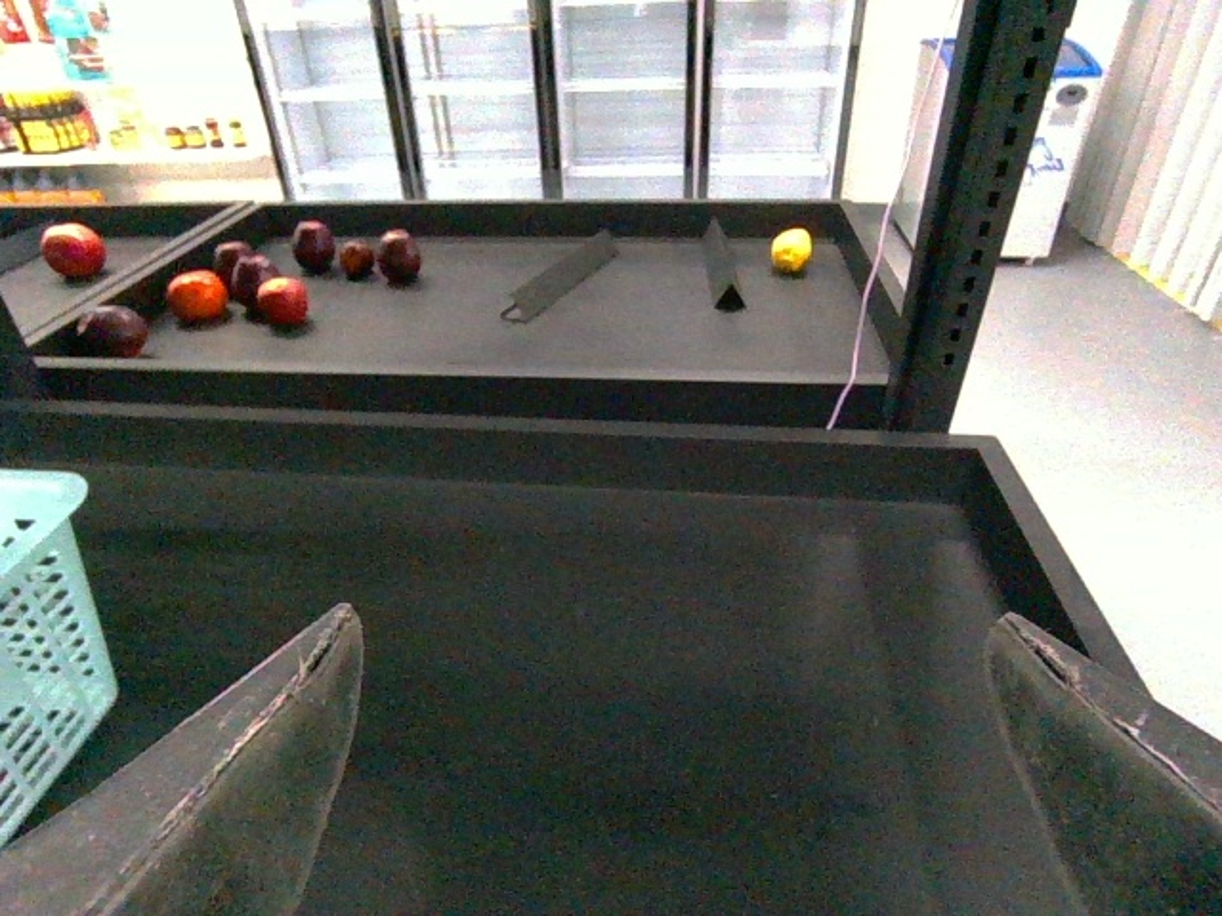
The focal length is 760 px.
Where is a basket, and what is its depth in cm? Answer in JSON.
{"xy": [58, 676], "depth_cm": 51.6}
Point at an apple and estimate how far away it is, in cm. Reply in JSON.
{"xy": [73, 249], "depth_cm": 139.8}
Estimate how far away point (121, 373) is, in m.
0.95
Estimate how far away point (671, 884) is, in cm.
47.0
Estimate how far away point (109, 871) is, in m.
0.06
